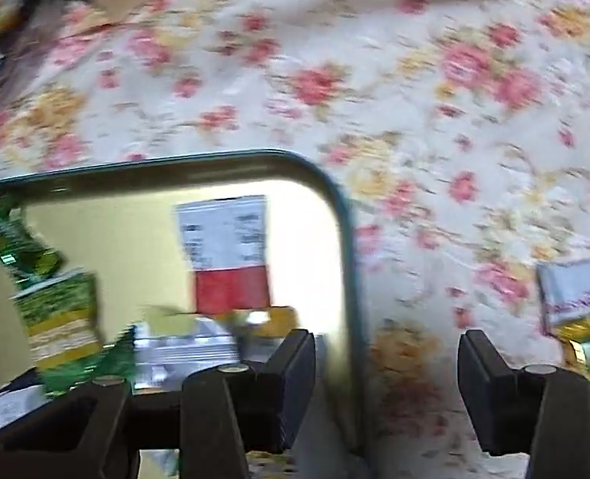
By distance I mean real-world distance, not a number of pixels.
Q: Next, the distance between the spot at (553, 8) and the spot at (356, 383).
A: around 23.0 cm
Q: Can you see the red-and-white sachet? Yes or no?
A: yes
